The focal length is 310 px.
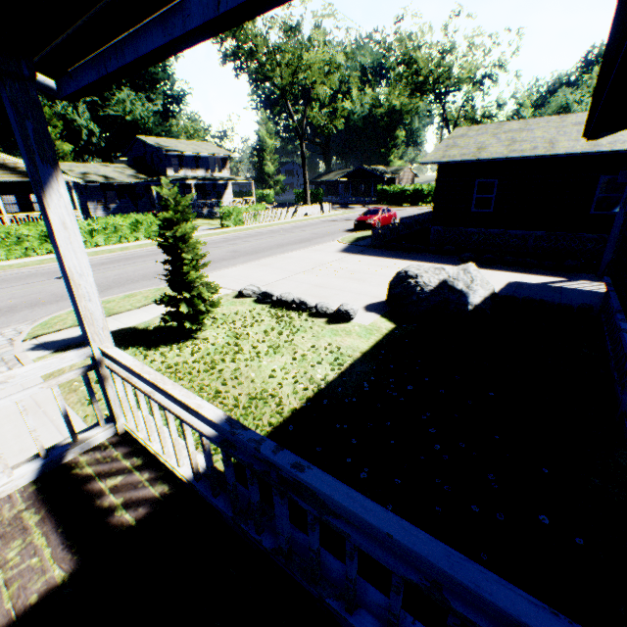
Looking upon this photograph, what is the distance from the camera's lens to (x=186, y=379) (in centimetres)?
621

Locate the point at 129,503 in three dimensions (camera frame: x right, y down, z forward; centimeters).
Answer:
(-161, 166, 274)

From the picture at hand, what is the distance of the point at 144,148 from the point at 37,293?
128 feet

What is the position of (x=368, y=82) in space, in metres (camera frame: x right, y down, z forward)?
(12.94, -53.95, 73.31)

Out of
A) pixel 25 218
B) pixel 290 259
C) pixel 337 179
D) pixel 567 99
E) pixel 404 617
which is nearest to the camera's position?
pixel 404 617

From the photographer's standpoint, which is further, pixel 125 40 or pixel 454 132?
pixel 454 132

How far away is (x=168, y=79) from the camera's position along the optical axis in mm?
52750

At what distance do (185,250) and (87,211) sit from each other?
37314mm

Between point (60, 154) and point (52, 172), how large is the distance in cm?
5744

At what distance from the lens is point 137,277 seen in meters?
13.7

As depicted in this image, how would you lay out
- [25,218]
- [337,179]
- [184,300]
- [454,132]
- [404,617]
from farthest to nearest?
[337,179], [25,218], [454,132], [184,300], [404,617]

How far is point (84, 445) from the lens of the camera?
329cm

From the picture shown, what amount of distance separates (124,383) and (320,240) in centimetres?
1938

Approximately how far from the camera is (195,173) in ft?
144

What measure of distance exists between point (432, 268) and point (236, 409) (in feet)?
21.8

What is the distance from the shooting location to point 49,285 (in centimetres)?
1298

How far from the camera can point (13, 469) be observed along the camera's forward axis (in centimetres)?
301

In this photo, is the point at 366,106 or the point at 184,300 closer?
the point at 184,300

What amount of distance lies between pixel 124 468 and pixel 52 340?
682 cm

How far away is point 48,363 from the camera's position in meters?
2.90

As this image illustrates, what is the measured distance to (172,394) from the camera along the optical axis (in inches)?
94.1

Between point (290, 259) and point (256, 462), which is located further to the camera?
point (290, 259)

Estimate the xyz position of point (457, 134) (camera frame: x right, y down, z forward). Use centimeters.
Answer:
(885, -1102, 1933)
